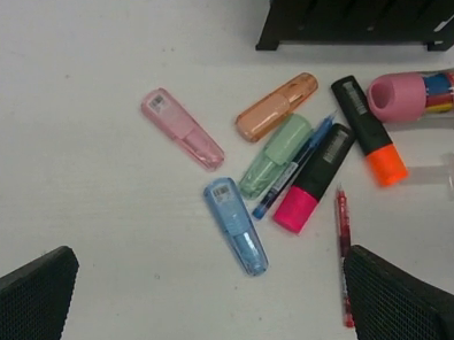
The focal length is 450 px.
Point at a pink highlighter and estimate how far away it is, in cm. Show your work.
Position in the image: (161, 108)
Edges: (148, 95), (219, 166)
Size in pixels = √((219 − 148)² + (166 − 95)²) = 100 px
Physical size ≈ 8.4 cm
Distance from the camera = focal length × physical size ÷ size in pixels = 450 × 8.4 ÷ 100 = 37.8 cm
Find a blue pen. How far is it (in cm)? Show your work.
Position in the image: (286, 177)
Edges: (255, 218), (332, 115)
Size in pixels = √((332 − 255)² + (218 − 115)²) = 129 px
Physical size ≈ 11.8 cm
Distance from the camera = focal length × physical size ÷ size in pixels = 450 × 11.8 ÷ 129 = 41.2 cm
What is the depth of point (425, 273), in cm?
38.9
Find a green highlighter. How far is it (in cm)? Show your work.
Position in the image: (292, 134)
Edges: (243, 196), (305, 119)
Size in pixels = √((305 − 243)² + (196 − 119)²) = 99 px
Physical size ≈ 8.6 cm
Distance from the camera = focal length × physical size ÷ size in pixels = 450 × 8.6 ÷ 99 = 39.1 cm
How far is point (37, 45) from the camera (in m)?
0.39
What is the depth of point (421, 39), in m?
0.40
